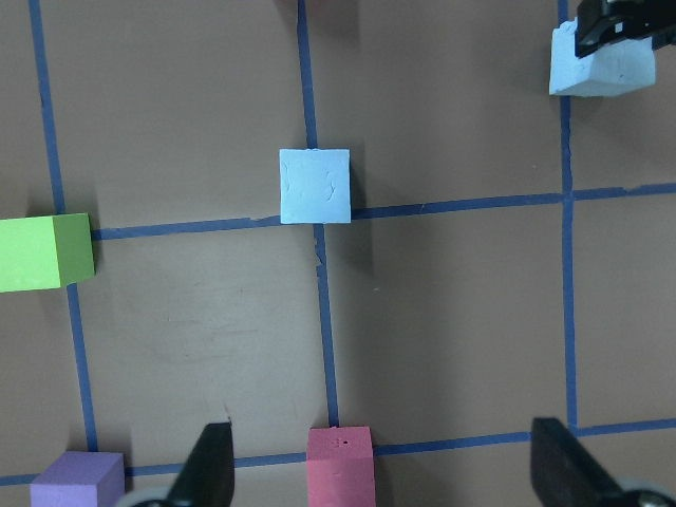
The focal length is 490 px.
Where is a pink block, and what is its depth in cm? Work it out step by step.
Location: (341, 481)
Endpoints: (308, 469), (373, 466)
Size in the image = √((373 − 308)² + (469 − 466)²) = 65 px
True size ≈ 5.8 cm
Distance from the camera = focal length × true size / size in the image = 490 × 5.8 / 65 = 43.7 cm
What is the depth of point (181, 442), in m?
0.49
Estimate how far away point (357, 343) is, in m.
0.48
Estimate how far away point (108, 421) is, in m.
0.48
